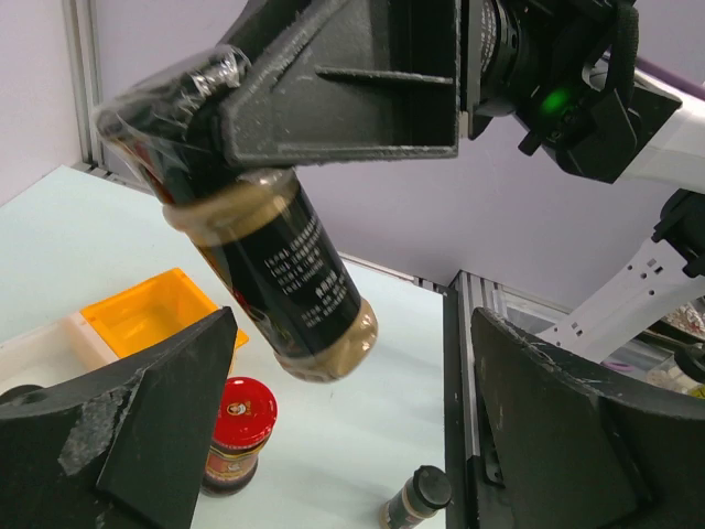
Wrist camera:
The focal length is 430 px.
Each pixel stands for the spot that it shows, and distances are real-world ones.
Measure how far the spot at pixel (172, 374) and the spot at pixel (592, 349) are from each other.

19.2 in

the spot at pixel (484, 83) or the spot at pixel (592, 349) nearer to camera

the spot at pixel (484, 83)

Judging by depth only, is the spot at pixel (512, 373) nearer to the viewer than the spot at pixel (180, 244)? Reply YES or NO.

YES

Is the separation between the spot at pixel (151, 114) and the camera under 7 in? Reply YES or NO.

YES

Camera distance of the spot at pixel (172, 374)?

4.0 in

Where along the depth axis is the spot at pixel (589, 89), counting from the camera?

8.6 in

